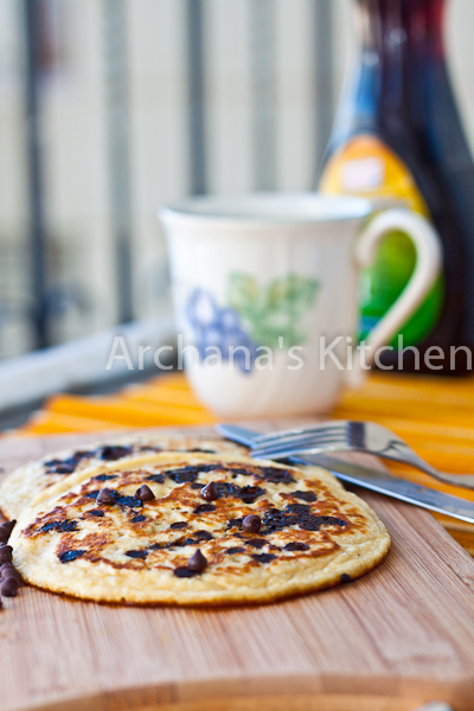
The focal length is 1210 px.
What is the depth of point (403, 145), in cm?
55.9
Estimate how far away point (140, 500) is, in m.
0.410
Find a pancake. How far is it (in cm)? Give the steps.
Location: (198, 531)
Opposite edges: (10, 542), (383, 527)
Span in pixels = sqrt((383 - 10)^2 + (542 - 527)^2) = 373 px
Physical span: about 12.2 cm
Depth = focal length * physical span / span in pixels = 1210 * 12.2 / 373 = 39.6 cm
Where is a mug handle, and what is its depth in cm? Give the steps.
Location: (410, 289)
Opposite edges: (356, 386), (415, 213)
Span in pixels = sqrt((415 - 356)^2 + (386 - 213)^2) = 183 px
Physical span: about 7.9 cm
Depth = focal length * physical span / span in pixels = 1210 * 7.9 / 183 = 52.2 cm
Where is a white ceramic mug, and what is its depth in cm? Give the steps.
Location: (283, 295)
Opposite edges: (179, 345), (430, 226)
Span in pixels = sqrt((430 - 179)^2 + (345 - 226)^2) = 278 px
Physical span: about 11.9 cm
Depth = focal length * physical span / span in pixels = 1210 * 11.9 / 278 = 51.8 cm
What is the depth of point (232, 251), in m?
0.511
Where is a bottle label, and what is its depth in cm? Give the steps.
Location: (395, 249)
Opposite edges: (359, 135), (414, 344)
Span in pixels = sqrt((414 - 359)^2 + (344 - 135)^2) = 216 px
Physical span: about 10.1 cm
Depth = focal length * physical span / span in pixels = 1210 * 10.1 / 216 = 56.6 cm
